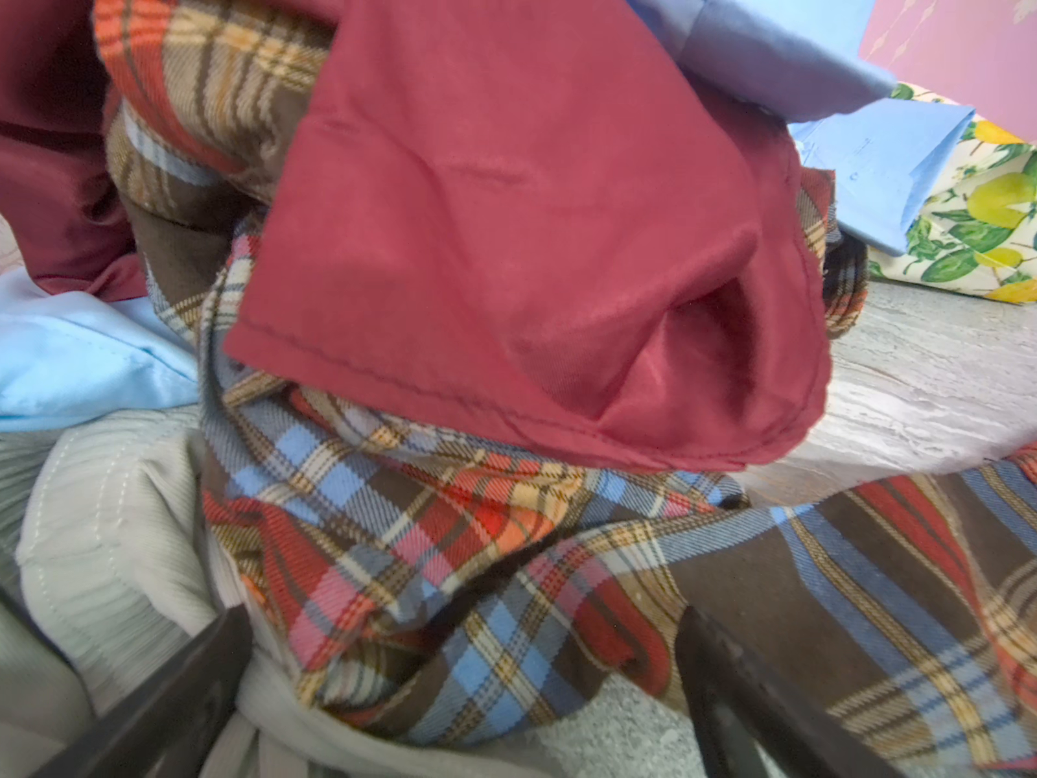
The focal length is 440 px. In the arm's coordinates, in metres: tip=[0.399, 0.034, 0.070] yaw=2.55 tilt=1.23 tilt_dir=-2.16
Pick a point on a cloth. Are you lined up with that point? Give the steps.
Cloth: pixel (46, 360)
Where the gripper would land if lowered straight down: (460, 651)
Offset right in the image ≈ -0.106 m
Offset up in the image ≈ 0.054 m
Image right, in the arm's axes = (cos(yaw), sin(yaw)) = (cos(2.55), sin(2.55)) = (-0.830, 0.558)
Image up, in the arm's axes = (-sin(yaw), cos(yaw)) = (-0.558, -0.830)
Move = offset right * image right + offset up * image up = -0.106 * (-0.830, 0.558) + 0.054 * (-0.558, -0.830) = (0.058, -0.104) m
Target = tip + move = (0.399, 0.034) + (0.058, -0.104) = (0.457, -0.070) m
Distance to move = sqrt(0.058^2 + (-0.104)^2) = 0.119 m
Lined up (within 0.02 m)? 0.119 >= 0.02, so no
